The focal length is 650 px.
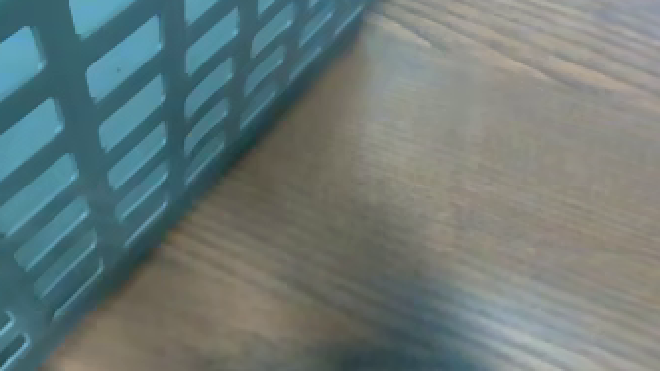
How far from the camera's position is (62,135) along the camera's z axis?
15.9 cm

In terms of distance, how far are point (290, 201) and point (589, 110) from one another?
6.94 inches

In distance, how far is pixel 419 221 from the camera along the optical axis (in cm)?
30.7

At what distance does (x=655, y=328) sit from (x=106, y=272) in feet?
0.78

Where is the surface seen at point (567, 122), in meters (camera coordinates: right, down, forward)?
(0.127, -0.033, 0.354)

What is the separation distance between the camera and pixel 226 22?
200mm

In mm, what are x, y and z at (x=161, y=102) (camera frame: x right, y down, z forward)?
(-51, -25, 194)

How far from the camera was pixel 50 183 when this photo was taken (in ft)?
0.61

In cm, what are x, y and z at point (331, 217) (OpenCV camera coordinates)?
(0.0, 1.5, 30.2)

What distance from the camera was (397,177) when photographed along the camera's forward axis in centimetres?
31.9

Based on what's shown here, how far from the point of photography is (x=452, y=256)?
0.981 feet

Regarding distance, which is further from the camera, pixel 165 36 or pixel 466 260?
pixel 466 260

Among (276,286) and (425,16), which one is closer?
(276,286)

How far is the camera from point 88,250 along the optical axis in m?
0.21

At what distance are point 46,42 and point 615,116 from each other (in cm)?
31.2

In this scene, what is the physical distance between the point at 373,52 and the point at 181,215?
150mm

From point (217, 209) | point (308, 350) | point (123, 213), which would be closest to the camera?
point (123, 213)

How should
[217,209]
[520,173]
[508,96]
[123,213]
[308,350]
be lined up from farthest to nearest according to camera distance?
[508,96]
[520,173]
[217,209]
[308,350]
[123,213]

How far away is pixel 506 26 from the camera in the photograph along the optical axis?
0.39 m

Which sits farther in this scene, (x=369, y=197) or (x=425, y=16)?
(x=425, y=16)

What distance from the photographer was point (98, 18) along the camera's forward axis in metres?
0.16
